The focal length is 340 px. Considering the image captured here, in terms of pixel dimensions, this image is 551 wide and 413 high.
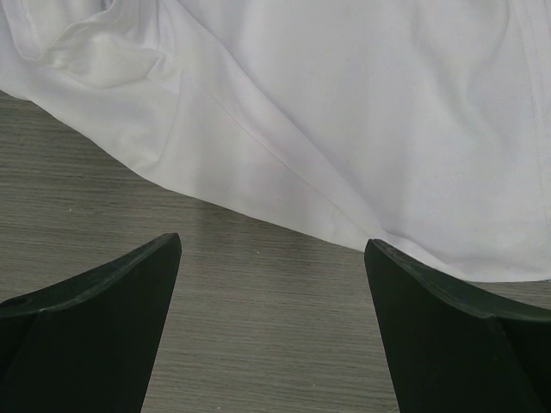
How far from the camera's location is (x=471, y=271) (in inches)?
9.70

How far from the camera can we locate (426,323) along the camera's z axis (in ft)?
0.292

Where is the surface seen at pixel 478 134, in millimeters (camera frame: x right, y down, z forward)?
(145, -51, 240)

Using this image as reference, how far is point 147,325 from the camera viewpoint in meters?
0.114

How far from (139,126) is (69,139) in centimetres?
5.6

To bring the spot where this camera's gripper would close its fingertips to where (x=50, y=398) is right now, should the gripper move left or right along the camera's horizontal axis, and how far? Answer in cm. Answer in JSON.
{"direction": "left", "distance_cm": 4.5}

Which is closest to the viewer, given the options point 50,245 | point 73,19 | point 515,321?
point 515,321

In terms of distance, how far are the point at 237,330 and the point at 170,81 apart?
190mm

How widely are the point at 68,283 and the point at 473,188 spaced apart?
0.252 m

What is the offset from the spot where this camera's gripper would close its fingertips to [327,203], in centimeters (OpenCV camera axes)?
(4.0, -2.0, 9.6)

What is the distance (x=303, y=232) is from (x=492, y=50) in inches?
7.32

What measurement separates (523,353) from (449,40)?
24.3 centimetres

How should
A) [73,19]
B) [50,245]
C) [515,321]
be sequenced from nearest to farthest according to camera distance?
1. [515,321]
2. [73,19]
3. [50,245]

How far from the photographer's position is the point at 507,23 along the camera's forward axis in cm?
23.4

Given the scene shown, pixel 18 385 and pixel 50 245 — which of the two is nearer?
pixel 18 385

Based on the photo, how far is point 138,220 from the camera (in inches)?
9.86

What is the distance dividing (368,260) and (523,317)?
0.082m

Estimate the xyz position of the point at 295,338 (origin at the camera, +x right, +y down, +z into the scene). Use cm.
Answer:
(1.4, 10.0, 25.4)

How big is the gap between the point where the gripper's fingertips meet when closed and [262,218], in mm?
99

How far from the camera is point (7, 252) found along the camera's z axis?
0.255m

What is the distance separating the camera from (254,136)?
0.243 meters

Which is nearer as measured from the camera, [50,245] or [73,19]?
[73,19]

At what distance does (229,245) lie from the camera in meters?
0.250

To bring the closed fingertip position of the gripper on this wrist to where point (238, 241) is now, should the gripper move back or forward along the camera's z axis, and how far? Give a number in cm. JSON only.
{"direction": "forward", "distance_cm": 10.0}

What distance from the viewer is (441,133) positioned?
0.789 ft

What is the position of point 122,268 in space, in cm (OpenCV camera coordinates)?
(-4.6, 1.9, 10.1)
